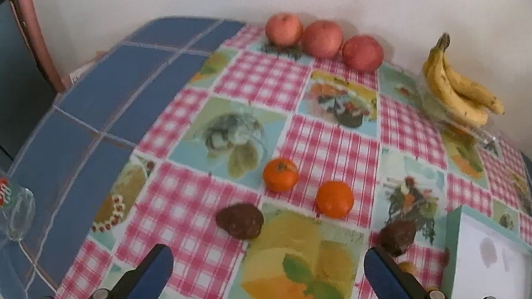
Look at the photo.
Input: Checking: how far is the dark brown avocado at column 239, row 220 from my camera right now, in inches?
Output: About 7.8 in.
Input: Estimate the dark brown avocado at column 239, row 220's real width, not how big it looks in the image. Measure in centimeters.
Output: About 4.5 cm.
